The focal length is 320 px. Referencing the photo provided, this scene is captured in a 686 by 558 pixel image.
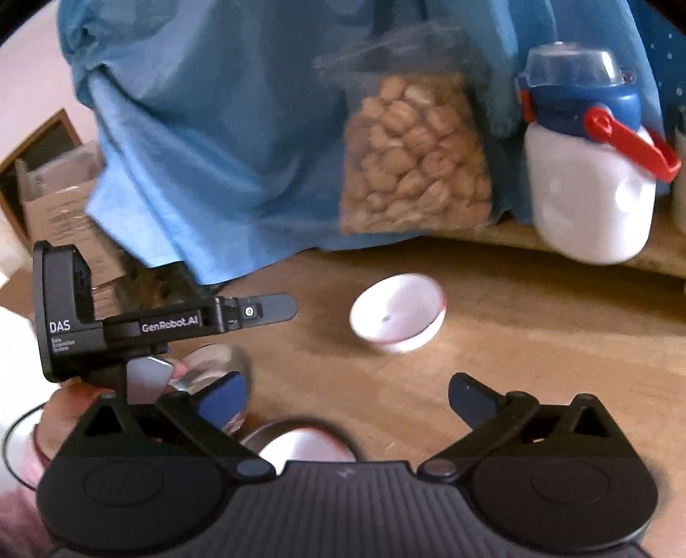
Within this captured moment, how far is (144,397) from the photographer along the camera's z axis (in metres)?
0.162

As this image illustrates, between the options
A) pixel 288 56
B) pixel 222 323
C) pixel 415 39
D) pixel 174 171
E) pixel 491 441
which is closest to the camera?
pixel 491 441

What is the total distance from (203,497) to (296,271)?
0.448m

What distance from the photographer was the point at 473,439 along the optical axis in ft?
0.210

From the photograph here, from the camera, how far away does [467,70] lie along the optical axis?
221 millimetres

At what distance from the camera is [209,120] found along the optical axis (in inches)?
15.25

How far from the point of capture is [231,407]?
0.107 metres

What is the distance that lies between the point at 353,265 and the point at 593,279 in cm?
30.7

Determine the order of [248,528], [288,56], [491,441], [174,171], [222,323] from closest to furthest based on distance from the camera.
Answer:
[248,528]
[491,441]
[222,323]
[288,56]
[174,171]

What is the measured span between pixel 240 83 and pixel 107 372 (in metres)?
0.357

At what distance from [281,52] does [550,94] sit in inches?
11.38

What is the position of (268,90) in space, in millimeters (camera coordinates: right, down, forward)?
(-98, -258, 325)

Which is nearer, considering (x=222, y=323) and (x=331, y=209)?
(x=222, y=323)

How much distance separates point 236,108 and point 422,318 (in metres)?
0.365

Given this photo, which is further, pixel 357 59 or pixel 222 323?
pixel 357 59

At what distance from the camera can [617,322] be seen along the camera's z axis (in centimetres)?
21.1

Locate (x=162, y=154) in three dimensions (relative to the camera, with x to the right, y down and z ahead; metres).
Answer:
(-0.285, -0.221, 0.392)

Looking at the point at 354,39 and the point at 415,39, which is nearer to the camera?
the point at 415,39

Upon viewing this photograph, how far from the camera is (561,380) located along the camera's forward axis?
205mm

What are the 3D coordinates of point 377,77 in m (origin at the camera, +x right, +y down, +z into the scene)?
(0.028, -0.201, 0.237)

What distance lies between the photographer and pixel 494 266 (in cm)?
33.1

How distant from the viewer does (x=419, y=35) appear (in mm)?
215

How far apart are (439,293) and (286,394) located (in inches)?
7.11
